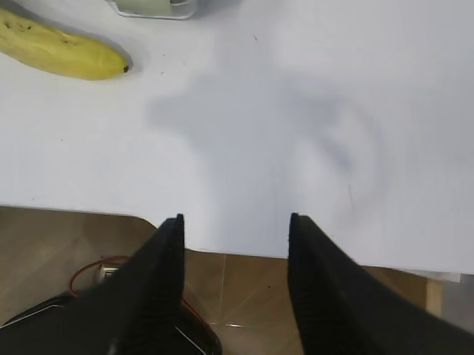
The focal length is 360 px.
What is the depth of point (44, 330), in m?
0.06
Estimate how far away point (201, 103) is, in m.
0.33
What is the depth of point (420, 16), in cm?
35.8
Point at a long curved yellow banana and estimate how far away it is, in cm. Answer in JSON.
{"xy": [40, 46], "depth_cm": 30.1}
